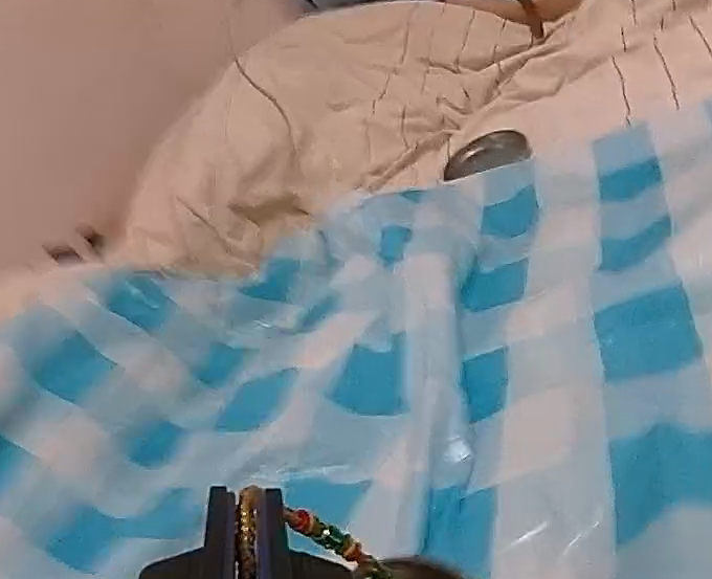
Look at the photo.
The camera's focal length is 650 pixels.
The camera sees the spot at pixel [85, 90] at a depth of 106.5cm.
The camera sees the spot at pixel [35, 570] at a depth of 37.6cm.
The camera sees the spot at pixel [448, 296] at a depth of 40.3cm.
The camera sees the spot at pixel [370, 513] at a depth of 31.0cm.
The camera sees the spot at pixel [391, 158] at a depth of 82.7cm.
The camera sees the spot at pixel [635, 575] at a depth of 20.2cm.
